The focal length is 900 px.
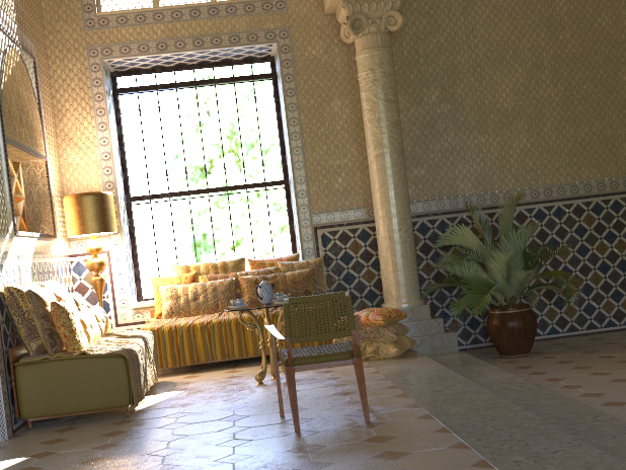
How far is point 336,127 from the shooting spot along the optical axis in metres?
14.7

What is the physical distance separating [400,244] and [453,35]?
146 inches

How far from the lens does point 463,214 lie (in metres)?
14.8

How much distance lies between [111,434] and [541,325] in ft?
27.3

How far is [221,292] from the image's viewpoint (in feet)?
44.9

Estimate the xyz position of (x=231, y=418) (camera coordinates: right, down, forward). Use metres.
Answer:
(-0.83, 1.86, 9.05)

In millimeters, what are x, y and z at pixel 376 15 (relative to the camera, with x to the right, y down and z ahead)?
(966, -3347, 13794)

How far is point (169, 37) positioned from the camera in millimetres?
14450

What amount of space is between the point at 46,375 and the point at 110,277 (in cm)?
473

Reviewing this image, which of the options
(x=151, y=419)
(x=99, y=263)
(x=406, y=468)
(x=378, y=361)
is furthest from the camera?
(x=99, y=263)

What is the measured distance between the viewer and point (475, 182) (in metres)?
14.8

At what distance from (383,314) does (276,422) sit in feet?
13.3

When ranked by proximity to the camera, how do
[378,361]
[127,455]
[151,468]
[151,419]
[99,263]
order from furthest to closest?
[99,263] → [378,361] → [151,419] → [127,455] → [151,468]

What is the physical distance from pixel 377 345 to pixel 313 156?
3798 millimetres

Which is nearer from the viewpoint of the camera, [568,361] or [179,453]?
[179,453]

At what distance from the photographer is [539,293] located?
14.9m

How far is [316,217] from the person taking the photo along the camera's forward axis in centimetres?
1460

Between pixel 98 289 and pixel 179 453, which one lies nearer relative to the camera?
pixel 179 453

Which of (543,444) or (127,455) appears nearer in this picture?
(543,444)

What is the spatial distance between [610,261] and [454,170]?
305 centimetres

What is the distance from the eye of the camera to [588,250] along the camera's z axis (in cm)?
1499

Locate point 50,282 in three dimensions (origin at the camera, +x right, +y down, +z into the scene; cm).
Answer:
(-343, 61, 1165)

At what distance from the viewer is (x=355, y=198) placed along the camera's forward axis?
48.1 feet
